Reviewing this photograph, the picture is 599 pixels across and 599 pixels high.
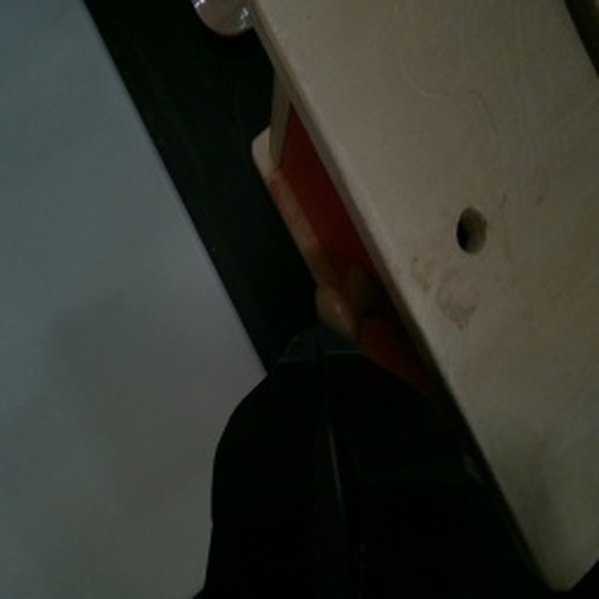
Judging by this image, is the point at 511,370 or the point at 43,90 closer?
the point at 511,370

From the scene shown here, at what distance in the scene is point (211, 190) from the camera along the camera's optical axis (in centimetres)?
20.1

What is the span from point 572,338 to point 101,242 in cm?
20.7

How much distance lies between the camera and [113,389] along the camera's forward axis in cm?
19.2

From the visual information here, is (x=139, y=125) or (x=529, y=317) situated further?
(x=139, y=125)

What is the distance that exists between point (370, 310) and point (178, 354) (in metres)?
0.11

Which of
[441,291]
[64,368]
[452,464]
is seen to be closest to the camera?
[452,464]

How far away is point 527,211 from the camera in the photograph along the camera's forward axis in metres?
0.10

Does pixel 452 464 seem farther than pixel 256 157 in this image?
No

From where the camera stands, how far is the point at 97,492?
0.19 metres

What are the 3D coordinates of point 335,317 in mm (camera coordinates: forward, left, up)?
(151, -14, -6)

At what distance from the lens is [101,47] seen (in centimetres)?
19.7

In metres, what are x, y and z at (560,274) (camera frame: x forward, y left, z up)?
(0.106, -0.075, 0.005)

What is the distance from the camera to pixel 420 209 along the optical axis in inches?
4.00

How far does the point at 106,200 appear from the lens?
0.20 metres

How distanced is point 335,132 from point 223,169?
4.61 inches

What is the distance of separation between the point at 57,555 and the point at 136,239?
128 millimetres

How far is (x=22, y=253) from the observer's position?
0.620ft

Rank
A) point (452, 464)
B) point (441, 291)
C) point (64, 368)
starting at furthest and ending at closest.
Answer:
point (64, 368), point (441, 291), point (452, 464)

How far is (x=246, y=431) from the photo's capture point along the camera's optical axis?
0.08 m

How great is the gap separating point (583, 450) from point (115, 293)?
0.20m

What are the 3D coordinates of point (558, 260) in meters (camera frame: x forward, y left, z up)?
(0.106, -0.075, 0.008)

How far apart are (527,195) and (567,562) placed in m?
0.08
